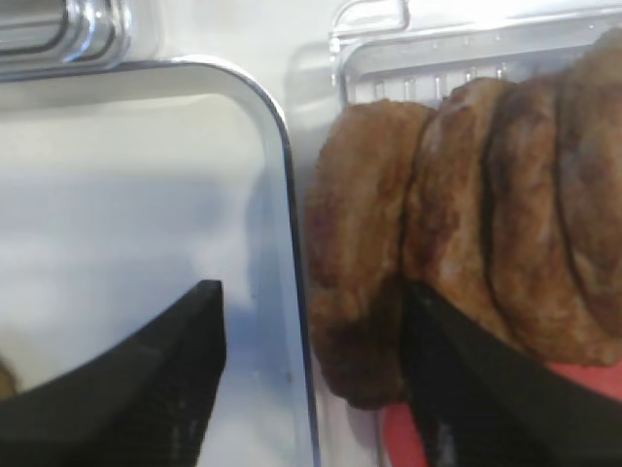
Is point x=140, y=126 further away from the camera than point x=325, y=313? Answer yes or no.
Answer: yes
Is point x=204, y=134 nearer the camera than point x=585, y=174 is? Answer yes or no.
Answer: no
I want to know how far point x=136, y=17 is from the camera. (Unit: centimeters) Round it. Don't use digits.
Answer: seventeen centimetres
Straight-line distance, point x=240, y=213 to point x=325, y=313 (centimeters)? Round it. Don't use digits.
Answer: eight centimetres
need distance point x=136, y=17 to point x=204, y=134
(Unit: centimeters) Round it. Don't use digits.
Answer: five centimetres
